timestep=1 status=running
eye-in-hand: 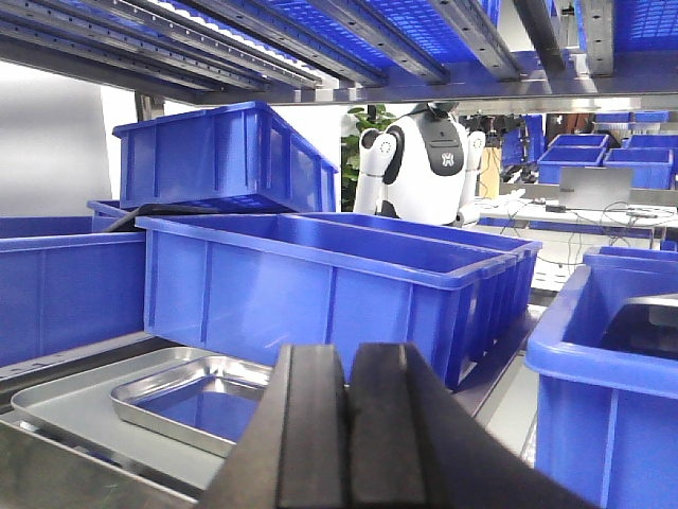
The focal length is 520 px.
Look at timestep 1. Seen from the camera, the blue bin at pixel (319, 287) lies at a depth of 62.6 cm.
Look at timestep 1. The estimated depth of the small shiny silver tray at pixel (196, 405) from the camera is 59.6 cm.
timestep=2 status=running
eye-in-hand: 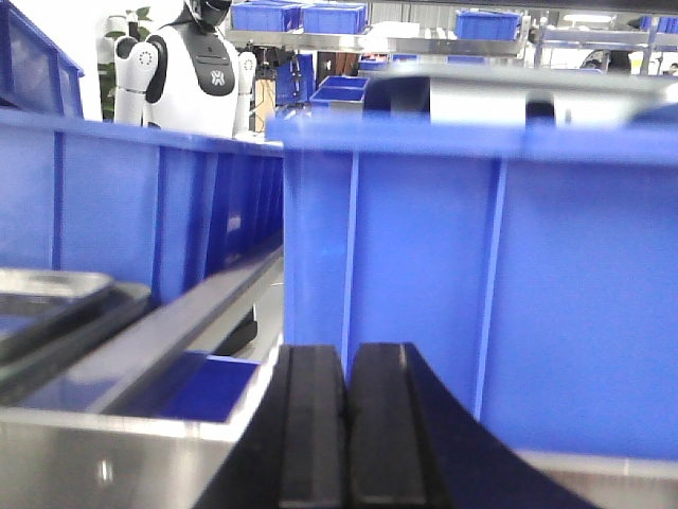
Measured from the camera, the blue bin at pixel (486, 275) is 24.4 cm away.
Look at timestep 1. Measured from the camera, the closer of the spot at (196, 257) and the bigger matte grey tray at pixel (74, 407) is the bigger matte grey tray at pixel (74, 407).
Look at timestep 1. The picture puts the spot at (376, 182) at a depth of 185.0 cm.
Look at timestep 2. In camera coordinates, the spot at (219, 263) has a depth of 58.2 cm.
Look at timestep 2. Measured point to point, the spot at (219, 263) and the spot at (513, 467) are 53.2 cm apart.
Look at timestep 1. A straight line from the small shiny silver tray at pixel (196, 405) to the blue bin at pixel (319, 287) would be 19.2 cm long.
